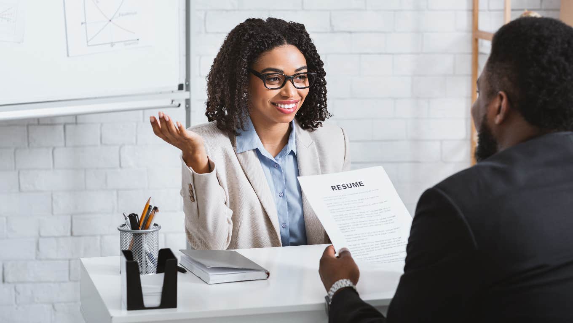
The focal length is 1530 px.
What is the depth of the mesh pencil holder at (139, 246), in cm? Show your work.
Opposite edges: (154, 223), (154, 273)
Actual span across the view ≈ 11.3 cm
Span in pixels = 273 − 223 = 50 px
Distance = focal length × actual span / span in pixels = 1530 × 11.3 / 50 = 345.8 cm
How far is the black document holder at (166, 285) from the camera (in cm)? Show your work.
Opposite edges: (162, 248), (162, 309)
Actual span across the view ≈ 13.2 cm
Span in pixels = 309 − 248 = 61 px
Distance = focal length × actual span / span in pixels = 1530 × 13.2 / 61 = 331.1 cm
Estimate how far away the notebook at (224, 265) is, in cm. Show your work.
Opposite edges: (185, 268), (268, 270)
Actual span across the view ≈ 19.0 cm
Span in pixels = √((268 − 185)² + (270 − 268)²) = 83 px
Distance = focal length × actual span / span in pixels = 1530 × 19.0 / 83 = 350.2 cm
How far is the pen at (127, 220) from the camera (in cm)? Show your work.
Opposite edges: (124, 212), (129, 229)
Actual span across the view ≈ 4.1 cm
Span in pixels = √((129 − 124)² + (229 − 212)²) = 18 px
Distance = focal length × actual span / span in pixels = 1530 × 4.1 / 18 = 348.5 cm
